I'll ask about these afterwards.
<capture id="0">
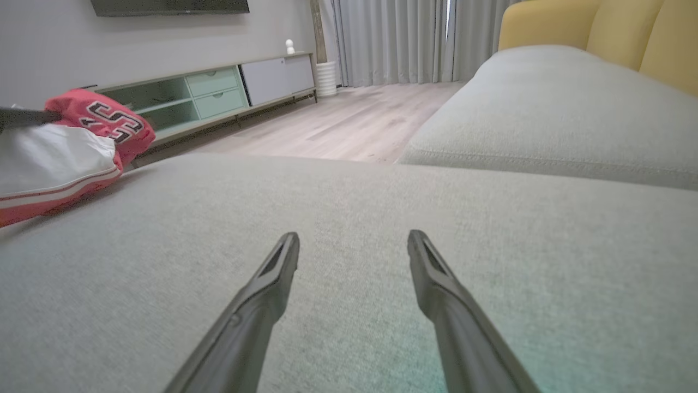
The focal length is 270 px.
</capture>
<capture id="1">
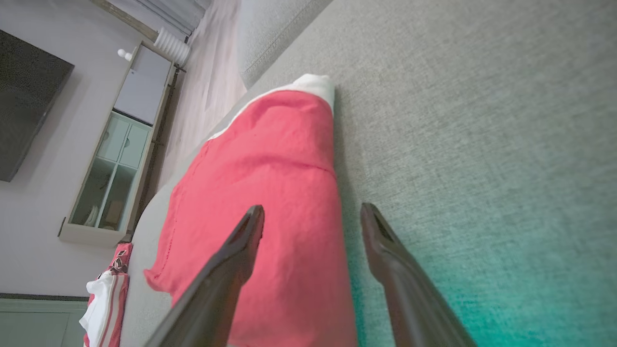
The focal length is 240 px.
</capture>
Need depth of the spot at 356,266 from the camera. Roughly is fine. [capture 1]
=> About 12cm.
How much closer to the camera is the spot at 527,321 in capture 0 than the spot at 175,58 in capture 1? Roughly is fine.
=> 256cm.
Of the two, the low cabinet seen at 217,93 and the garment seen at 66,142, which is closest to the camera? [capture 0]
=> The garment.
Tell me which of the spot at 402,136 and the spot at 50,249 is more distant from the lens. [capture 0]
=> The spot at 402,136.
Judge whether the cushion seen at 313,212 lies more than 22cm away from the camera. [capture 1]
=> No.
